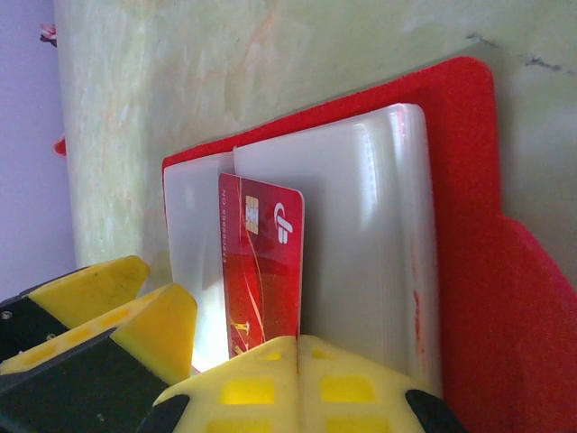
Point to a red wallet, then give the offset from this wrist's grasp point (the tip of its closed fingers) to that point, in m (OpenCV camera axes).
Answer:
(469, 180), offset (0.033, -0.043, -0.026)

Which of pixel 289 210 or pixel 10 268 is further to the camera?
pixel 10 268

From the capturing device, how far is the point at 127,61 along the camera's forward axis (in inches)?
9.29

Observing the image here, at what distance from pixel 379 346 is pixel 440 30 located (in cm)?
7.0

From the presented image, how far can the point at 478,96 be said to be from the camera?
0.212 feet

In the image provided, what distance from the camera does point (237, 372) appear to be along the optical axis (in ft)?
0.24

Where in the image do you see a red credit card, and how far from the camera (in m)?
(263, 262), 0.108 m

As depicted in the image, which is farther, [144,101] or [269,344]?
[144,101]

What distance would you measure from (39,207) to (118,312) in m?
0.52

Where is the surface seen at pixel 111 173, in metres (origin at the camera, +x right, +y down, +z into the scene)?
(-0.150, -0.036, 0.291)

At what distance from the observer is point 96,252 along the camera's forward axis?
14.33 inches

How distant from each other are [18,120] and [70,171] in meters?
0.16

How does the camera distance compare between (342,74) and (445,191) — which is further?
(342,74)

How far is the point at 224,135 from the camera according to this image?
14.1 cm

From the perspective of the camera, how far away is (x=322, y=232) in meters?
0.09

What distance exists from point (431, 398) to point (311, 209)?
51 millimetres

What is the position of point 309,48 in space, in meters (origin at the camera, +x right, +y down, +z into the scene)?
(0.005, -0.049, 0.101)

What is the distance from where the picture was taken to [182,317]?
0.450ft

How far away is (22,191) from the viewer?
522mm
